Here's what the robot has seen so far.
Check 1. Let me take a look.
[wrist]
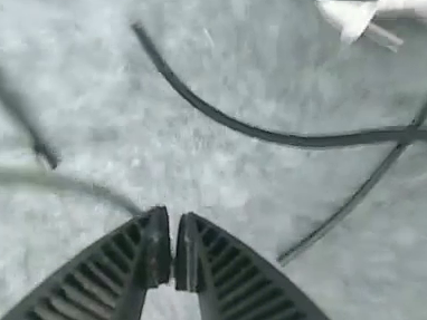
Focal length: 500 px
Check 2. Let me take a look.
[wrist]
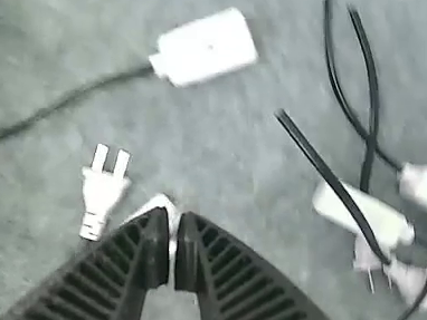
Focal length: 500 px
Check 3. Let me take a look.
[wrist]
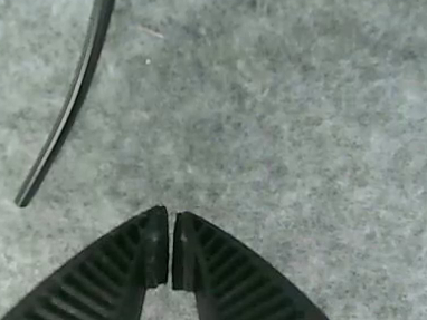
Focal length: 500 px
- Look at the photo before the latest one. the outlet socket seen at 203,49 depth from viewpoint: 0.278 m
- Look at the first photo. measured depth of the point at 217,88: 0.189 m
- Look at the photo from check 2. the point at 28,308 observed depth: 0.090 m
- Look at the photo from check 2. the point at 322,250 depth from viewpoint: 0.313 m
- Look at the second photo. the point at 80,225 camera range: 0.288 m
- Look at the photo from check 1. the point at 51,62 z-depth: 0.187 m
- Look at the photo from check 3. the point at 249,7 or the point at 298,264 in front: The point at 249,7
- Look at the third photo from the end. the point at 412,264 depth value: 0.207 m
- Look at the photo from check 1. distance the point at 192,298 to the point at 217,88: 0.088 m
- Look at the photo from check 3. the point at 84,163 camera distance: 0.125 m
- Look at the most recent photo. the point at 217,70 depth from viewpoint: 0.118 m
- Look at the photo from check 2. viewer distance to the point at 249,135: 0.303 m
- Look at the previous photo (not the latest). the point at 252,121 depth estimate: 0.303 m
